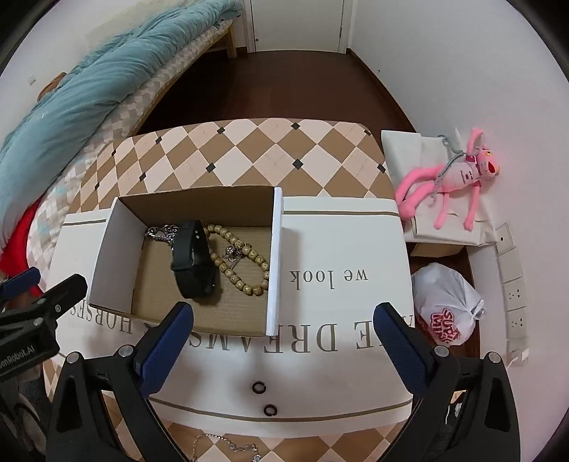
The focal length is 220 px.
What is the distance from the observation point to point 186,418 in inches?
6.25

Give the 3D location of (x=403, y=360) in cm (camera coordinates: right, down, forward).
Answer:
(5.0, 4.9, 7.0)

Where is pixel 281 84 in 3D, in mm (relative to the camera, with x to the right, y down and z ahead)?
(-10, -1026, 1158)

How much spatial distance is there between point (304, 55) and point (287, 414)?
86.67 inches

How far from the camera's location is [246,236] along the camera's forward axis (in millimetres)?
238

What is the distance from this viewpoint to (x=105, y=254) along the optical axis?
168mm

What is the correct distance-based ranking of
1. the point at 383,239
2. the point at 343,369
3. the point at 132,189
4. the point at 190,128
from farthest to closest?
the point at 190,128 → the point at 132,189 → the point at 383,239 → the point at 343,369

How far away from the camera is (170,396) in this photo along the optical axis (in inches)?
6.62

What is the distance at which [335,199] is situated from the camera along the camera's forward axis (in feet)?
0.846

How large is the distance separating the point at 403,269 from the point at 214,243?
8.48 inches

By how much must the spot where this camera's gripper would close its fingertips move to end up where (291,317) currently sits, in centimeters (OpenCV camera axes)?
(0.7, 3.7, 7.6)

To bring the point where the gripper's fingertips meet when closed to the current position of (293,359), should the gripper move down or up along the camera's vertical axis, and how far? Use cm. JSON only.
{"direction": "down", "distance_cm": 7.7}

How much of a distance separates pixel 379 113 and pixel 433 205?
815 millimetres

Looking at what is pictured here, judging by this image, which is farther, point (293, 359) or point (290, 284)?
point (290, 284)

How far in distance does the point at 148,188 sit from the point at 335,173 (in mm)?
269

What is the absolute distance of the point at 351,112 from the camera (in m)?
1.026

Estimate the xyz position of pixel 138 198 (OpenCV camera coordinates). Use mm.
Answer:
(-150, -45, 189)

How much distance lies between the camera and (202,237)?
0.201 meters

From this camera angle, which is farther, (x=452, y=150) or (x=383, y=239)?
(x=452, y=150)

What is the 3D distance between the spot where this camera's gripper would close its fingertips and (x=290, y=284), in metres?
0.090

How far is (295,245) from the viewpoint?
0.772ft

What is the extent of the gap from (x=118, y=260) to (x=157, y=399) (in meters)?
0.160

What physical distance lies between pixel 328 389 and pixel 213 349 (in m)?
0.120

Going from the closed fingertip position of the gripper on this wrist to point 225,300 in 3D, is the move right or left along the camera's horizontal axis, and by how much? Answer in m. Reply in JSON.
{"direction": "left", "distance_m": 0.059}

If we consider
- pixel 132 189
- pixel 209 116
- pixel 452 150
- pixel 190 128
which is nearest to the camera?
pixel 132 189

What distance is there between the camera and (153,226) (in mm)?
242
